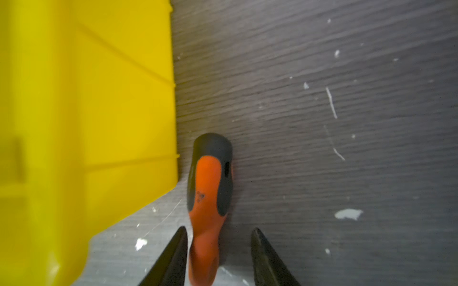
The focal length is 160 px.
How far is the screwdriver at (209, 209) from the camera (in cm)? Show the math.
True size ≈ 1.9 cm
Edges: (187, 208), (227, 211)
Size in pixels = √((227 − 187)² + (211 − 208)²) = 40 px
Depth = focal length × true size / size in pixels = 160 × 1.9 / 40 = 7.6 cm
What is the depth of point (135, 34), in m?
0.07
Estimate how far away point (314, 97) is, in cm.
8.7
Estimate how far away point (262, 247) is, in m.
0.08
